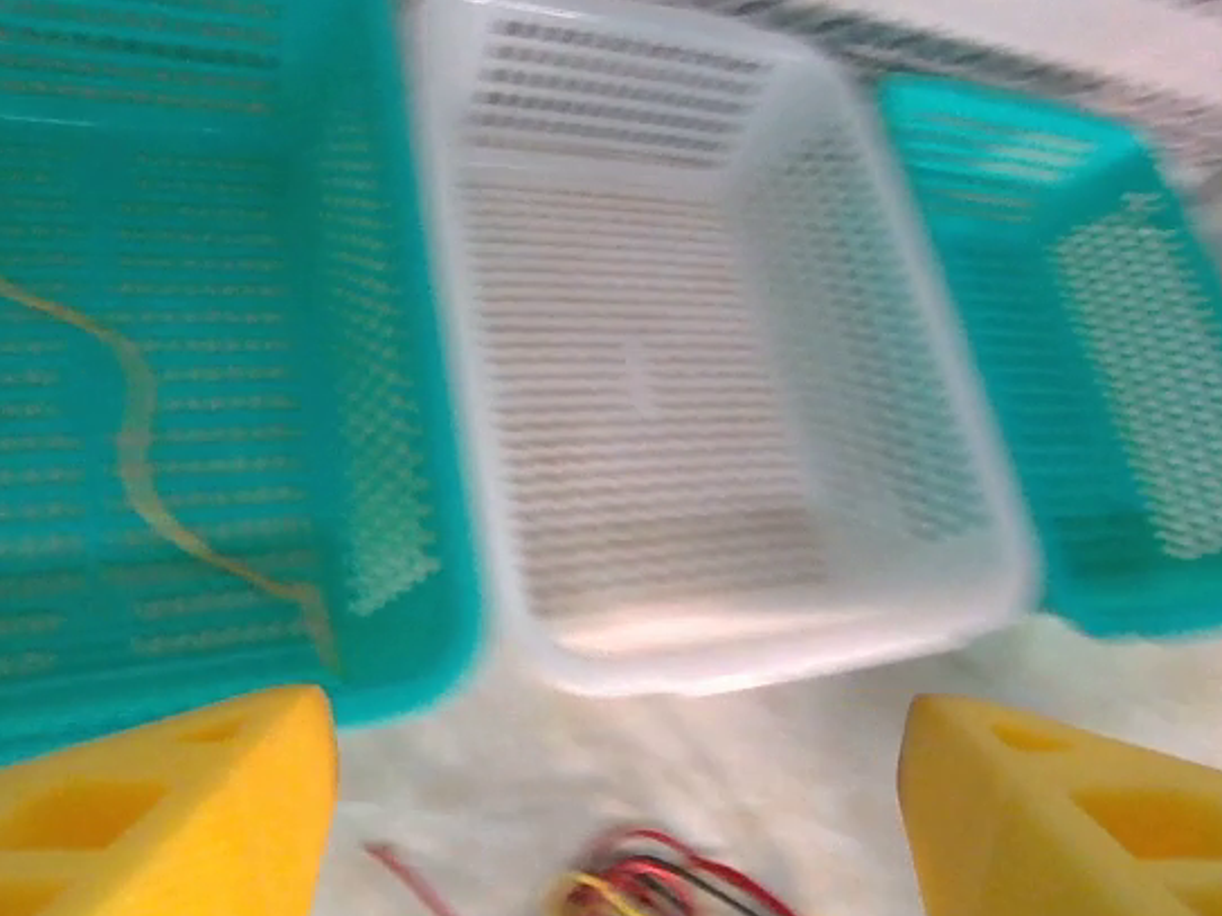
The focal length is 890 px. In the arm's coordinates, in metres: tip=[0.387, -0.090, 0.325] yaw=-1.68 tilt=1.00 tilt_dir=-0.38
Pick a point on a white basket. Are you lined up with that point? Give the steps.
White basket: at (743, 482)
Going straight down, the gripper lands at: (308, 838)
Error right in the picture ≈ 0.202 m
Error up in the picture ≈ 0.184 m
Picture right, in the arm's axes = (cos(yaw), sin(yaw)) = (cos(-1.68), sin(-1.68)) = (-0.109, -0.994)
Picture up, in the arm's axes = (-sin(yaw), cos(yaw)) = (0.994, -0.109)
Move = error right × picture right + error up × picture up = 0.202 × (-0.109, -0.994) + 0.184 × (0.994, -0.109) = (0.161, -0.221) m
Goal = tip + move = (0.387, -0.090) + (0.161, -0.221) = (0.548, -0.311) m
Distance to move = √(0.161² + (-0.221)²) = 0.273 m
Lined up (within 0.02 m)? 0.273 ≥ 0.02, so no
